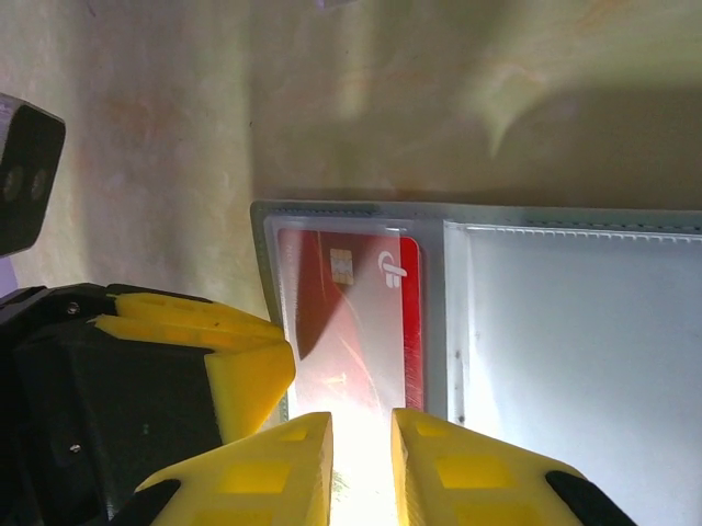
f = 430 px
Need to know the nearer one: the red credit card @ column 351, row 329 or point column 441, row 321.
Point column 441, row 321
What's the depth to point column 273, row 156? Roughly is fine. Spell it out.
Sixteen centimetres
What depth would a depth sensor at the camera report for point column 245, row 339? Roughly is fine. Spell it out.
Fourteen centimetres
